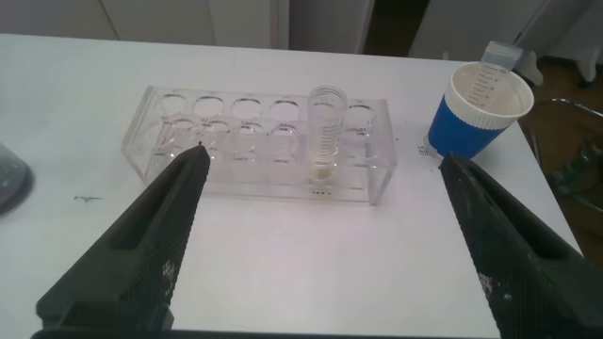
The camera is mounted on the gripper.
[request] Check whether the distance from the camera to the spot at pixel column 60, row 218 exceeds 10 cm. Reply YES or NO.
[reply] YES.
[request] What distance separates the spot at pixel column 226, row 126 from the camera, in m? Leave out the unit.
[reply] 0.283
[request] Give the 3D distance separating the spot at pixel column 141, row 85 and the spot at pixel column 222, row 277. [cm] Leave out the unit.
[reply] 27.6
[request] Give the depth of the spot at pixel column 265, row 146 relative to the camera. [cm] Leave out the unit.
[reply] 27.6
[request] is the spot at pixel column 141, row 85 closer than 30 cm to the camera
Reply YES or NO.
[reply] NO.
